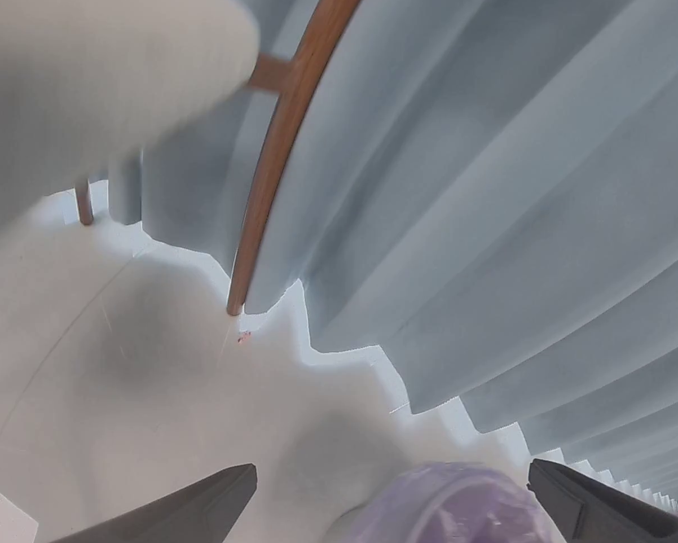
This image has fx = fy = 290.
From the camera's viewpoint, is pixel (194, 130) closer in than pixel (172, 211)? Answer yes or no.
yes
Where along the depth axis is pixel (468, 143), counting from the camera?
about 255 mm
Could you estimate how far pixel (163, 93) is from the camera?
about 308 mm
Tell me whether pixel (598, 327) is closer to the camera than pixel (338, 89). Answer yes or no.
no
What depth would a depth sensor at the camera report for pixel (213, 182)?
about 421 mm
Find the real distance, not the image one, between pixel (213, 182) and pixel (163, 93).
about 143 mm
